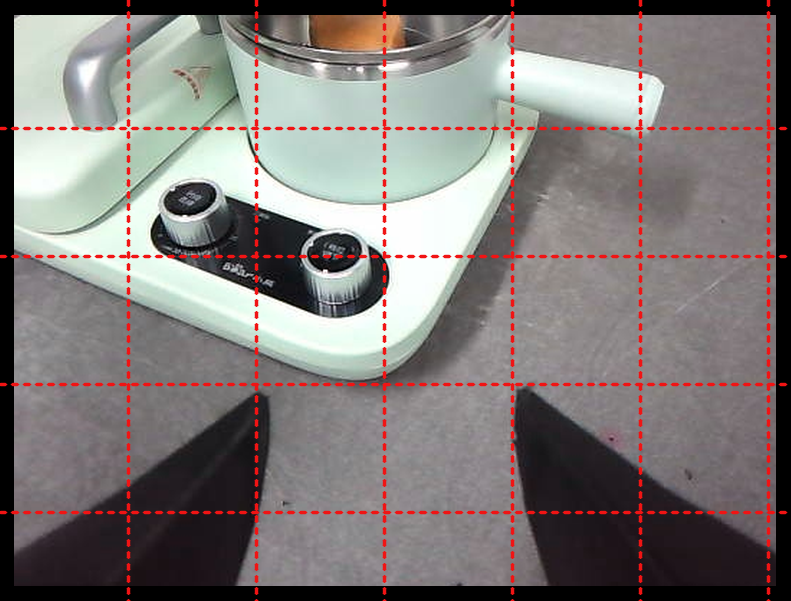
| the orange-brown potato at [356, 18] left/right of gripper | Left |
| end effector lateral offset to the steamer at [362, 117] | Left by 1.3 centimeters |
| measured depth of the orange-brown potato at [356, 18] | 33.5 centimeters |
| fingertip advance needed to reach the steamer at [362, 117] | 21.4 centimeters |
